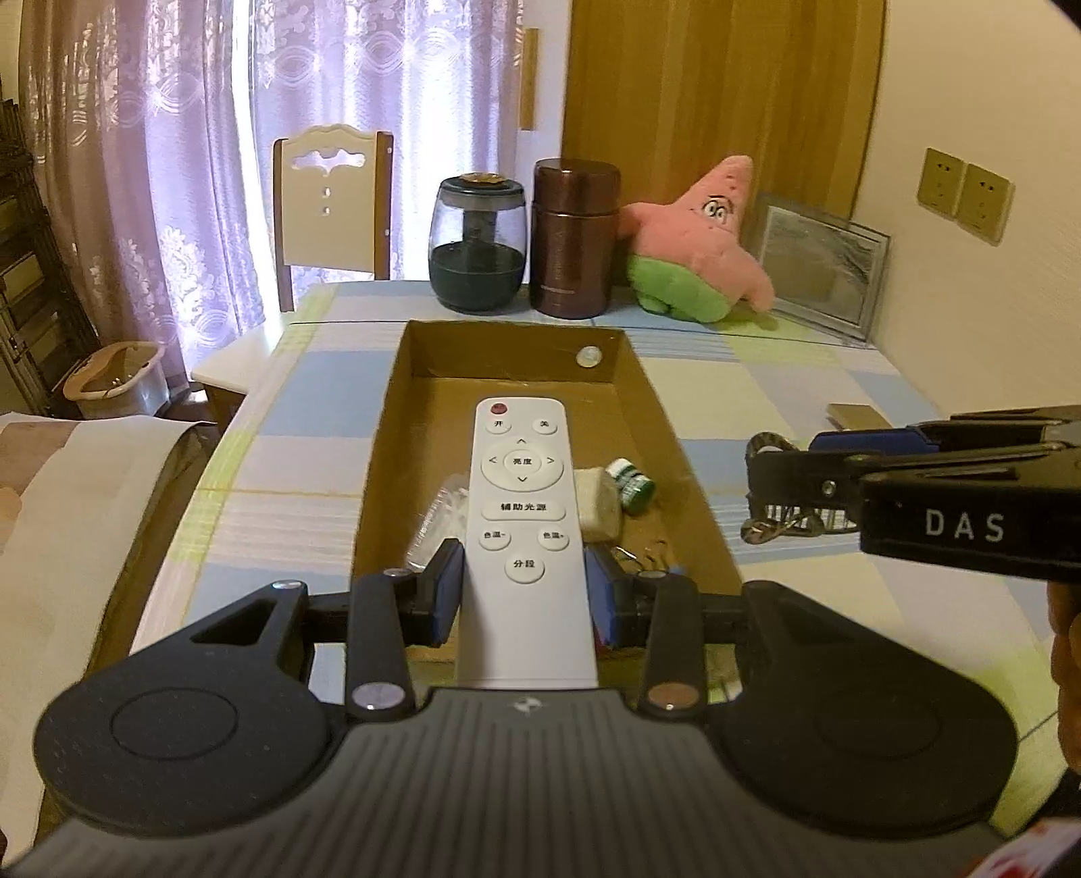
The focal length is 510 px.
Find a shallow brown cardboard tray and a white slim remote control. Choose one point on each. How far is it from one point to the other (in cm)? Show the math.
Shallow brown cardboard tray: at (448, 367), depth ≈ 49.0 cm
White slim remote control: at (523, 623), depth ≈ 13.2 cm
Difference in the image plane ≈ 13.7 cm
Depth difference = 49.0 - 13.2 = 35.8 cm
Total distance = √(difference in the image plane² + depth difference²) = √(13.7² + 35.8²) = 38.3 cm
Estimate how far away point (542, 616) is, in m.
0.134
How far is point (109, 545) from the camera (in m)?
0.580
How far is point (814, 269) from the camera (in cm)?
63.7
